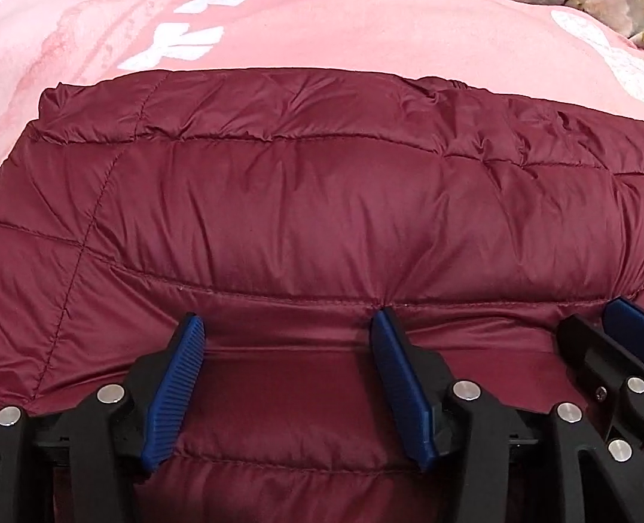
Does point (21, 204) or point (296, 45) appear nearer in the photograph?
point (21, 204)

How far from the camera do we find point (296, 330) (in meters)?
0.12

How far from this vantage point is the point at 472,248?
119 mm

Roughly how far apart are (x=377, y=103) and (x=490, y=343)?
11.3 centimetres

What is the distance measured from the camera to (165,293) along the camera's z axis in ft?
0.37

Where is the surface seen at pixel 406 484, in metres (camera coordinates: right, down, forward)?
(0.022, 0.056, 0.079)

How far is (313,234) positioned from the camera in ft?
0.39

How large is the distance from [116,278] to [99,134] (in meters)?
0.08

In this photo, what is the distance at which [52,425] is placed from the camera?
0.199ft

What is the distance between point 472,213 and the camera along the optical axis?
125mm

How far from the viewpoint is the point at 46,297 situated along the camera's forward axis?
0.10 metres

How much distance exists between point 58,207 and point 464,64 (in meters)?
0.34

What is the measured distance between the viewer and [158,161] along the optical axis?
0.437 feet

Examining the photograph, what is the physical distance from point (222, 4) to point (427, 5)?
26.5cm

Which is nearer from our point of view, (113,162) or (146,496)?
(146,496)

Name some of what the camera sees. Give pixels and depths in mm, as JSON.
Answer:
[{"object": "maroon quilted puffer jacket", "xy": [319, 199], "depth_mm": 125}, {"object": "pink blanket", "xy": [348, 20], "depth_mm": 347}]

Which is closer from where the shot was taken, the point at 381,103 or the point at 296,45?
the point at 381,103

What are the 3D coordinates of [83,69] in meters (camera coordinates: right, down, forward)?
(-0.254, -0.203, 0.296)
